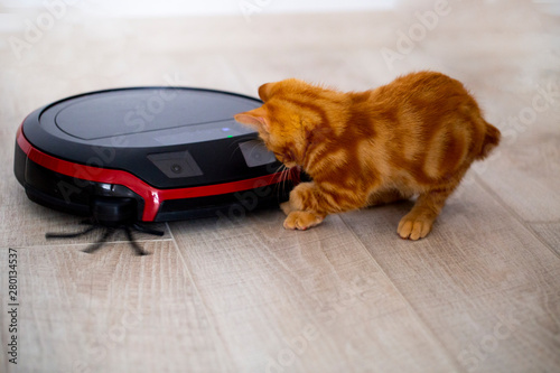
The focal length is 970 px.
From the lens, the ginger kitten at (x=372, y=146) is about 110.7 centimetres away.
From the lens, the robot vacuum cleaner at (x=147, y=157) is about 112.8 centimetres away.
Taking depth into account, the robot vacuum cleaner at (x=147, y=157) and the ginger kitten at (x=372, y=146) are 26.1 centimetres apart.
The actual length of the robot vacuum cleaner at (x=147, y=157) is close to 33.3 centimetres.
